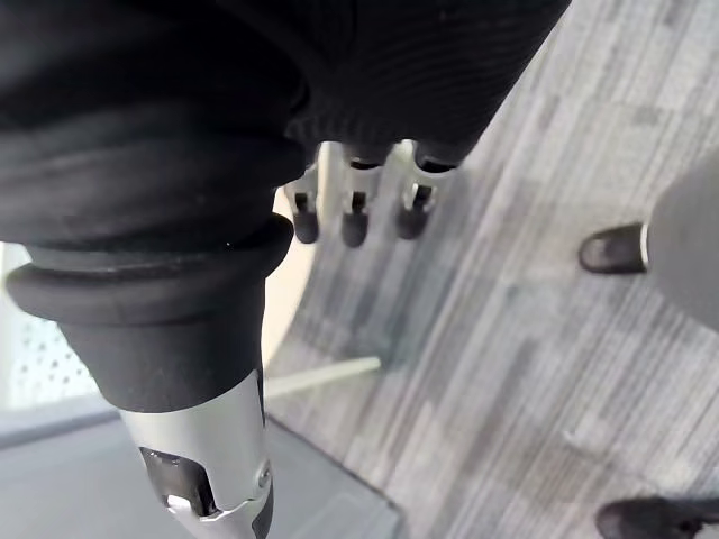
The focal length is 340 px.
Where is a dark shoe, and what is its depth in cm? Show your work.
Position in the image: (612, 246)
Endpoints: (611, 228), (613, 274)
Size in the image = √((613 - 611)² + (274 - 228)²) = 46 px
Real size ≈ 6.6 cm
Distance = focal length × real size / size in the image = 340 × 6.6 / 46 = 48.8 cm
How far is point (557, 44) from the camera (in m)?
0.537
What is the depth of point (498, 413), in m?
0.603
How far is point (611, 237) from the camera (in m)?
0.479
